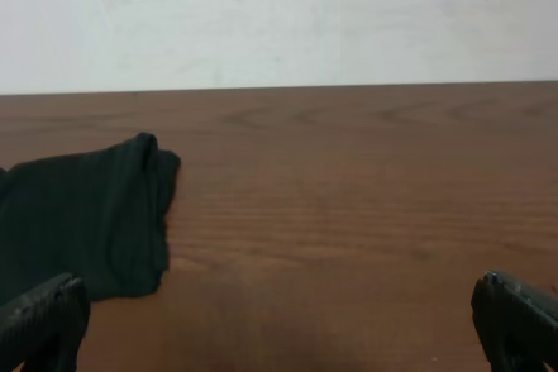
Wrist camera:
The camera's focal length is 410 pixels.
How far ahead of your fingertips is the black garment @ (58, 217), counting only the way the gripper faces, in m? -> around 0.208 metres
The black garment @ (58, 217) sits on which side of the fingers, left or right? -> left
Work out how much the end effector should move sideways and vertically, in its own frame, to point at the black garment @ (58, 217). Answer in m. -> left by 0.186 metres / down by 0.128 metres
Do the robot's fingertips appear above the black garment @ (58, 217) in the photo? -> no
